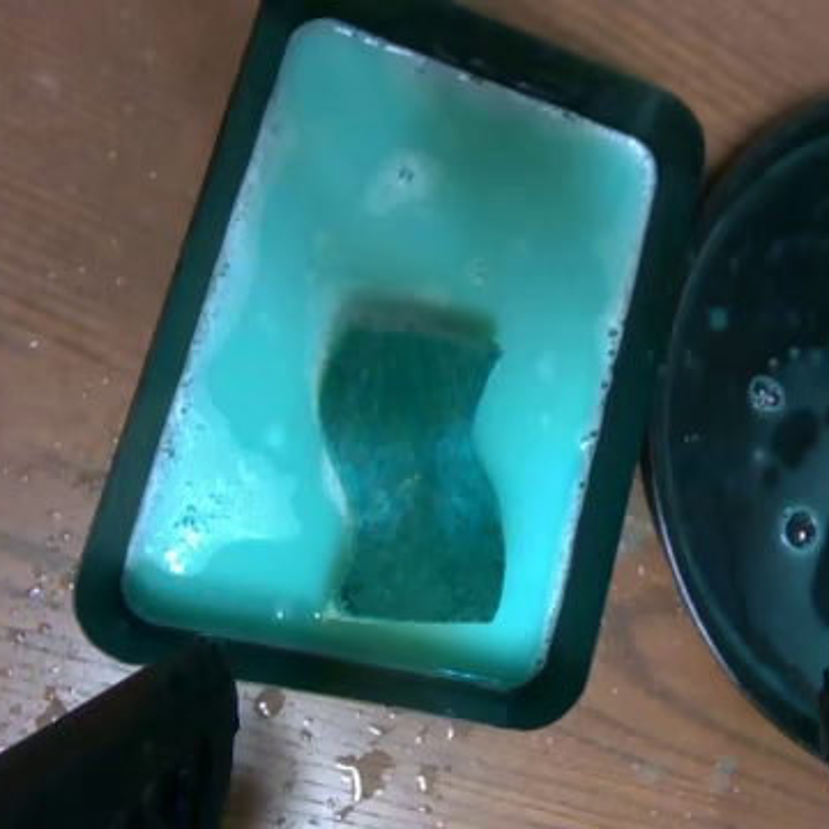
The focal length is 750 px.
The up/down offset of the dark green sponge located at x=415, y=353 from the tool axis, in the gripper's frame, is 38 millimeters down.
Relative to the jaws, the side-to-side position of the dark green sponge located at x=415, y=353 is 46 millimeters left.
